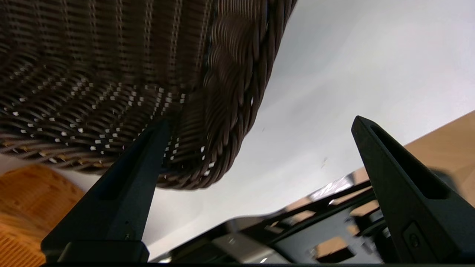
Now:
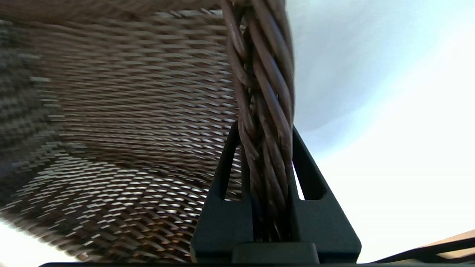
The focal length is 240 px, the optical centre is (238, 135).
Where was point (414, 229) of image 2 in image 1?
[304, 184]
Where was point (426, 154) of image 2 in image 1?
[322, 107]
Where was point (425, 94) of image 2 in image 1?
[328, 47]
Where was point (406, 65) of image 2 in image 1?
[318, 16]
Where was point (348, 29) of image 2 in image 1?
out of view
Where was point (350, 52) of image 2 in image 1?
out of view
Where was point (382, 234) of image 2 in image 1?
[279, 190]
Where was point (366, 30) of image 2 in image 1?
out of view
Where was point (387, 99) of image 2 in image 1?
[299, 47]
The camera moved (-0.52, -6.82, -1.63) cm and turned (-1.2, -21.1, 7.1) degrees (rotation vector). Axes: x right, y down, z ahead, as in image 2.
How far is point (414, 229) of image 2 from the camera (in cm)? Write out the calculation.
In image 1: (304, 184)
Lens distortion: small
Corrected for the turn = (304, 184) rotated by (1.2, 21.1, -7.1) degrees = (422, 172)
Shift in y = 172 − 229 = -57 px
Pixels from centre = 172 − 135 = 37 px
Depth = (focal length × move down − pixels from centre × move ahead) ÷ shift = (240 × (-6.82) − 37 × (-1.63)) ÷ (-57) = (-1636.8 − (-60.31)) ÷ (-57) = -1576.49 ÷ (-57) = 27.7 cm
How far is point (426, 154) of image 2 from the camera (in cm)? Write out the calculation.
In image 1: (322, 107)
Lens distortion: small
Corrected for the turn = (322, 107) rotated by (1.2, 21.1, -7.1) degrees = (436, 76)
Shift in y = 76 − 154 = -78 px
Pixels from centre = 76 − 135 = -59 px
Depth = (focal length × move down − pixels from centre × move ahead) ÷ shift = (240 × (-6.82) − (-59) × (-1.63)) ÷ (-78) = (-1636.8 − 96.17) ÷ (-78) = -1732.97 ÷ (-78) = 22.2 cm
